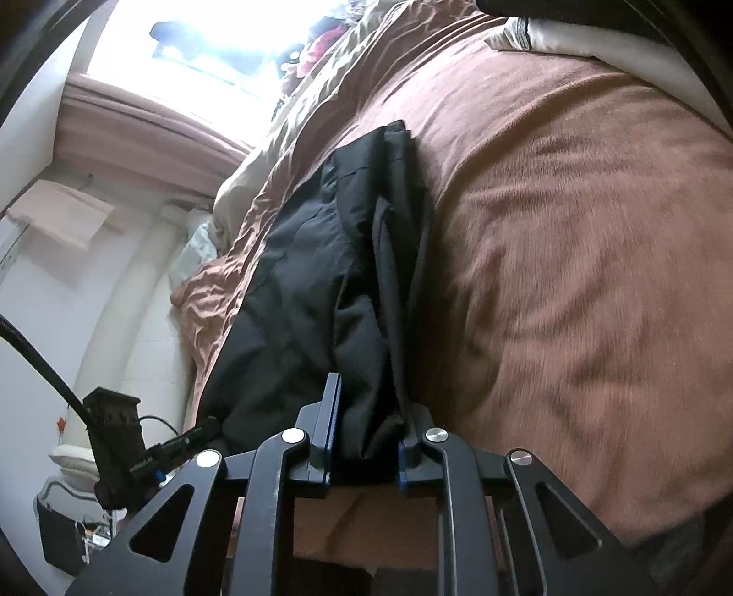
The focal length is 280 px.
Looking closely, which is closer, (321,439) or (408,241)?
(321,439)

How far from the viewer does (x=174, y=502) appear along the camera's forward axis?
0.167ft

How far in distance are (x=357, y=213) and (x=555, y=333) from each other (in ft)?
0.44

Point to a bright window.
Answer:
(230, 32)

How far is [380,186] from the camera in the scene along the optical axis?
0.642 feet

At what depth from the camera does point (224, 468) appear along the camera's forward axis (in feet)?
0.22

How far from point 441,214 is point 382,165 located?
0.208ft

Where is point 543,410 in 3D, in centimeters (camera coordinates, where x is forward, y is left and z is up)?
(10.3, -7.5, -4.1)

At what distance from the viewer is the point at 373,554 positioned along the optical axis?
0.13 meters

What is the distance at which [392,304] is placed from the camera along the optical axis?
0.13 m

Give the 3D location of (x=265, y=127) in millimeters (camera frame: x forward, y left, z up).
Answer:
(1628, 674, 1264)

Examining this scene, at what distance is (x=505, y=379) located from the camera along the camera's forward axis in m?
0.12

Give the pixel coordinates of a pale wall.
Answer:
(59, 298)

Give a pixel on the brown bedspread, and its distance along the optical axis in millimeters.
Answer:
[572, 275], 110 millimeters

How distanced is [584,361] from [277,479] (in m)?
0.12

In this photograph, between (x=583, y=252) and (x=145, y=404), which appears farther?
(x=145, y=404)

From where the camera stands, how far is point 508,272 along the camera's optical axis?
0.466 ft

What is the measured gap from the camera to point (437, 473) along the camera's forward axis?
71mm

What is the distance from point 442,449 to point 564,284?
3.73 inches

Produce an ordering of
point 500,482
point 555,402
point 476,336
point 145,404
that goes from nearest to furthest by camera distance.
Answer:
point 500,482, point 555,402, point 476,336, point 145,404
